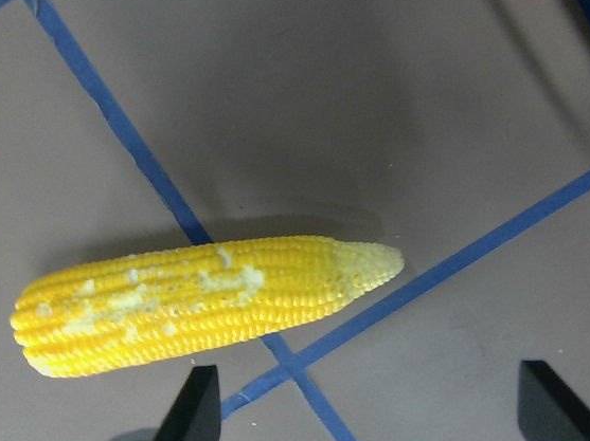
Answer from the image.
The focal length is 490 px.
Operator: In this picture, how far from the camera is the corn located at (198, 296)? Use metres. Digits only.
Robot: 0.222
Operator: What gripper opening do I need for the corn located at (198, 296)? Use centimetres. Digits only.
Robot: 4.8
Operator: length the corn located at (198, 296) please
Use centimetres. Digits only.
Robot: 18.4
